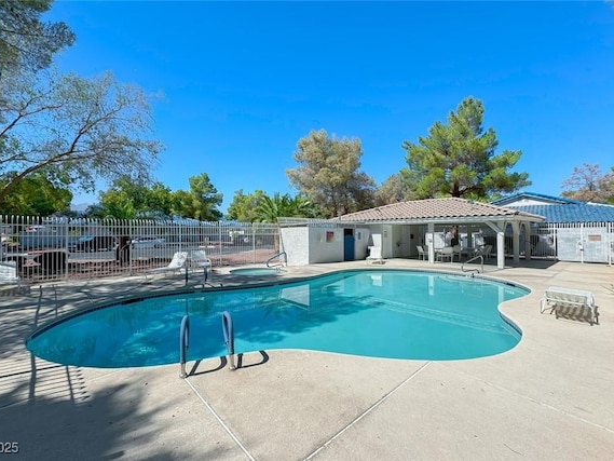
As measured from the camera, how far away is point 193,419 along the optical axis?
2.89 m

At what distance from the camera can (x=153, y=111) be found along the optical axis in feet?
43.2

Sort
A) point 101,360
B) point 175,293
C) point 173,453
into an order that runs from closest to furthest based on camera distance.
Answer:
point 173,453
point 101,360
point 175,293

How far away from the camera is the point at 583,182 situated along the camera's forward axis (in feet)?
132

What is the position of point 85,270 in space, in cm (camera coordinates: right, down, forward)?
(-1065, 192, 1409)

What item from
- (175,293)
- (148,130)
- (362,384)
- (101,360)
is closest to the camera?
(362,384)

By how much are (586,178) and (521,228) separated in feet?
100

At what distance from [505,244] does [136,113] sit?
24.6 m

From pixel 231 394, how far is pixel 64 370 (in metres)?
2.50

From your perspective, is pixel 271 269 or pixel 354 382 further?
pixel 271 269

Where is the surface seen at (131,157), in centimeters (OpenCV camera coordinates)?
(-796, -332, 1326)

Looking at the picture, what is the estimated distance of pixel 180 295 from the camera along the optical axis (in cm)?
1017

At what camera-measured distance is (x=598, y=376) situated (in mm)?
3832

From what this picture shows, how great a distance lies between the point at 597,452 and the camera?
2499mm

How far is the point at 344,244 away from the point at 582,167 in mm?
41145

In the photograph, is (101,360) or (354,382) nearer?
(354,382)

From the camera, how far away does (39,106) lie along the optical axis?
1177cm

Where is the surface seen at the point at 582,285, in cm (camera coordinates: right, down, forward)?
(927, 185, 1012)

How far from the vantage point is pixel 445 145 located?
2479cm

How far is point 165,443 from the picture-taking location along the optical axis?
2.56 metres

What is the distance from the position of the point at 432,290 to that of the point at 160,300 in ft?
32.6

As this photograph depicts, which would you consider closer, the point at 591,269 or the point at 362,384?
the point at 362,384

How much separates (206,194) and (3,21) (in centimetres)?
3720
